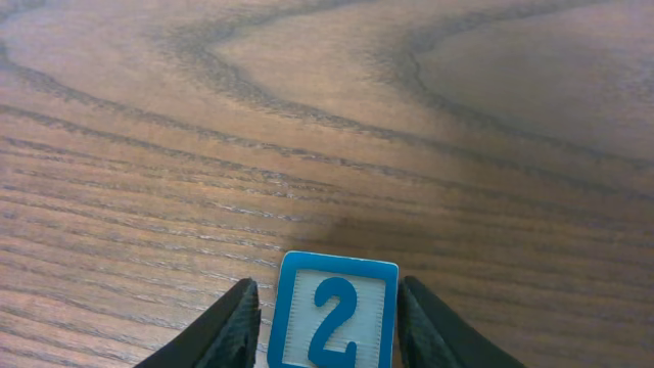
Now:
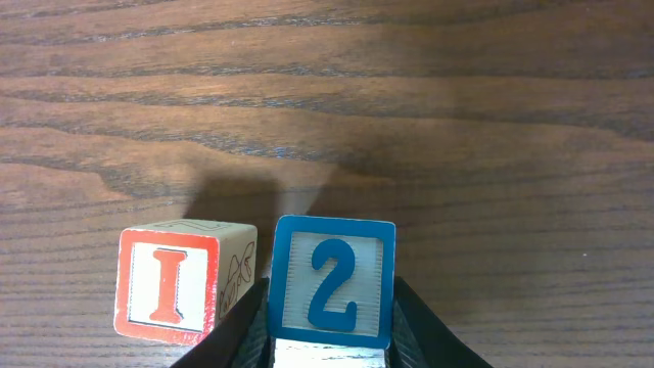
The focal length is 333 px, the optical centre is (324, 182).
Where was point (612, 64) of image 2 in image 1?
out of view
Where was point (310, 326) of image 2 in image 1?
moved
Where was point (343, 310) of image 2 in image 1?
moved
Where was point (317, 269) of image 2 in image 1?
moved
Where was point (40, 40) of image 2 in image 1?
out of view
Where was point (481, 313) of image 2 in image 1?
out of view
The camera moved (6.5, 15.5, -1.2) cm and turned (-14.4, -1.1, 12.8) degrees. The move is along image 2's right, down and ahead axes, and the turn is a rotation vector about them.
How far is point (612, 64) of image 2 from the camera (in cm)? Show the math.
In image 1: out of view, so can't triangulate
Depth by eye: about 10.3 cm
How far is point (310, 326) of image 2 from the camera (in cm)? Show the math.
In image 1: it moved, so can't triangulate
Depth by eye: about 7.9 cm
